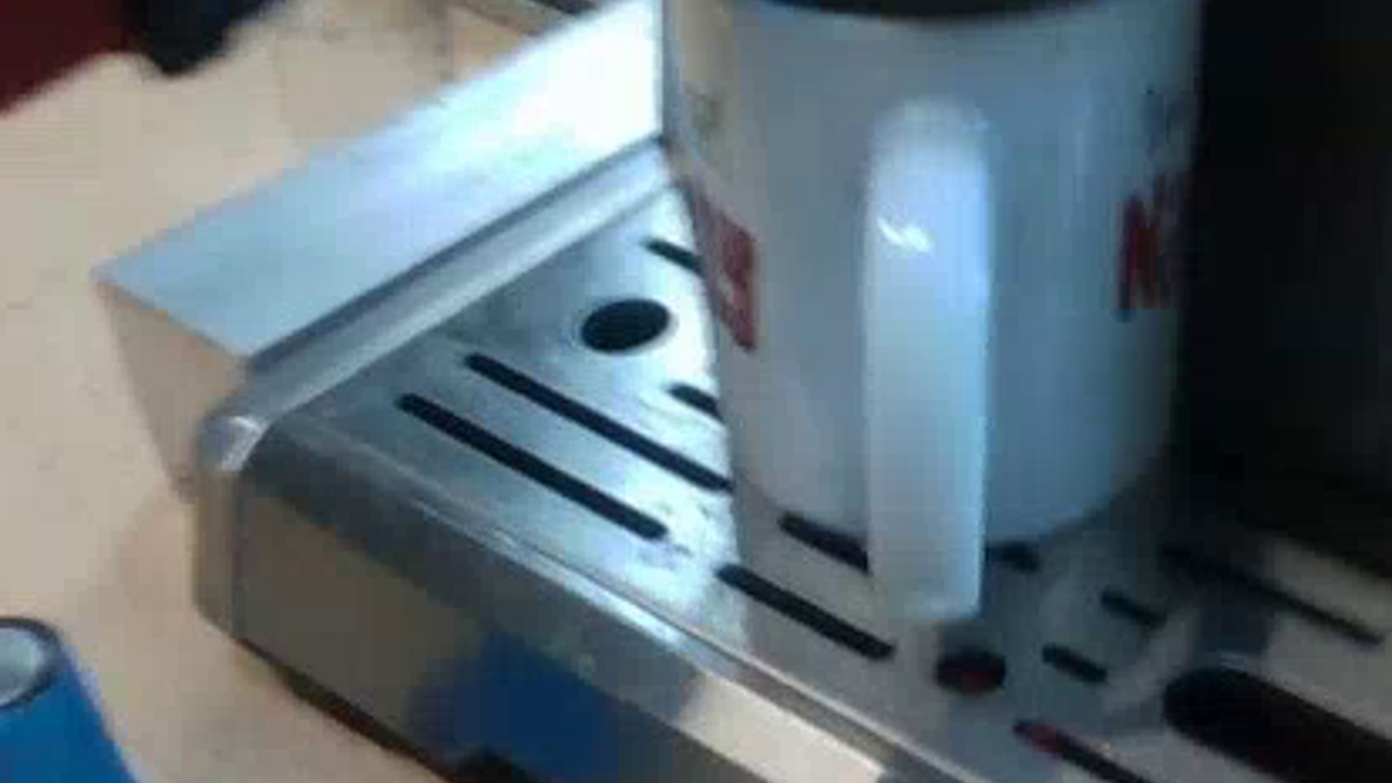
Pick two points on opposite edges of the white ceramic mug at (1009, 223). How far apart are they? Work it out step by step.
Physical span ≈ 7.5 cm
Edge pixels: (697, 223), (1181, 223)
Apparent span = 1181 - 697 = 484 px
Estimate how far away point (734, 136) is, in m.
0.299
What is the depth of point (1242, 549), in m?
0.341
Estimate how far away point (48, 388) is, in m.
0.475
